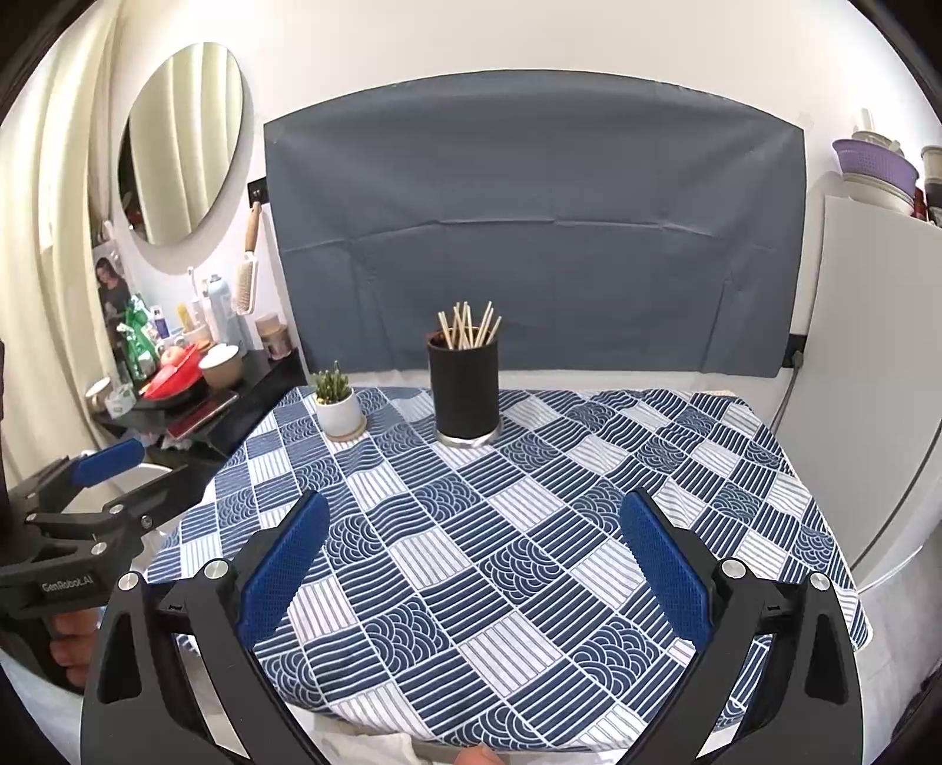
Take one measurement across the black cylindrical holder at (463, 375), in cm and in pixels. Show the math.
True size ≈ 9.9 cm
Edge pixels: (431, 388), (497, 387)
Size in the image = sqrt((497 - 431)^2 + (388 - 387)^2) = 66 px
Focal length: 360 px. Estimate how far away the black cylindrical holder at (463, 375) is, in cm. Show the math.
Depth = focal length * true size / size in the image = 360 * 9.9 / 66 = 54.0 cm
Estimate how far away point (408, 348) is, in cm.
76.9
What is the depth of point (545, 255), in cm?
62.9
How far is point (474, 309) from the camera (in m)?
0.703
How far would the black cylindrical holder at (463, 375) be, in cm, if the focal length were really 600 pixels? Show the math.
Depth = focal length * true size / size in the image = 600 * 9.9 / 66 = 90.0 cm
